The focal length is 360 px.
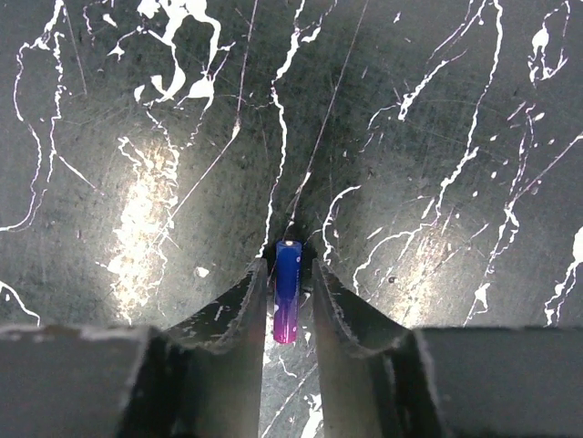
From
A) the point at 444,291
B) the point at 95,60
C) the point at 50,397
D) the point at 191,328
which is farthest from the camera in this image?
the point at 444,291

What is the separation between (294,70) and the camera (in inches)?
5.34

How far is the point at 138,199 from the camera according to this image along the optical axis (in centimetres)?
14.5

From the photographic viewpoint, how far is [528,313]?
0.528 feet

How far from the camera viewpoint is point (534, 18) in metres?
0.13

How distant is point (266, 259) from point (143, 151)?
66 millimetres

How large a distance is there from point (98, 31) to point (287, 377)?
162mm

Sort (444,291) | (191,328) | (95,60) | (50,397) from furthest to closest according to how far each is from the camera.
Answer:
(444,291) → (95,60) → (191,328) → (50,397)

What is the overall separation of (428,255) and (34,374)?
0.15 meters

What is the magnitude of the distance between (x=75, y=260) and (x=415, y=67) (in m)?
0.16

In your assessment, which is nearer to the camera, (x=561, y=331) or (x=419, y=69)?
(x=561, y=331)

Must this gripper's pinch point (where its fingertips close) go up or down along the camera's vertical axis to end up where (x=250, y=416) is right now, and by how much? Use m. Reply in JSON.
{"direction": "down", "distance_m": 0.033}

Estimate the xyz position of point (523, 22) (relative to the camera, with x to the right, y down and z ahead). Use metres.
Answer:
(0.087, -0.076, 0.134)

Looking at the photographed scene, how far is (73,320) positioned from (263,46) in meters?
0.14

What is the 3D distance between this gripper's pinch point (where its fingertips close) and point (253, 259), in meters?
0.02

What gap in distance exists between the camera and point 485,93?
0.14 meters

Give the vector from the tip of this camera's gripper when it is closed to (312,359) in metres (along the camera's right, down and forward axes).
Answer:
(0.010, 0.043, 0.014)

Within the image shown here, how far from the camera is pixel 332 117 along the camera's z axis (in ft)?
0.46

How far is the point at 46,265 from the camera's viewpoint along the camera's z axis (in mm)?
150

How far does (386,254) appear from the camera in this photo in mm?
153

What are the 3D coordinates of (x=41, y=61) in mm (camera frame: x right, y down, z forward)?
(-95, -61, 133)

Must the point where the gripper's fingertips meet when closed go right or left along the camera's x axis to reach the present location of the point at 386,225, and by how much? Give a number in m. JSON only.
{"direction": "right", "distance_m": 0.040}

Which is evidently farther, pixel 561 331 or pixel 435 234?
pixel 435 234

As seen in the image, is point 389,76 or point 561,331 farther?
point 389,76

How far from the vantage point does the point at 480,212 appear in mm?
150

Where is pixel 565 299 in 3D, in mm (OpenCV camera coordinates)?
(123, 35, 160)

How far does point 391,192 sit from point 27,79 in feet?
0.48
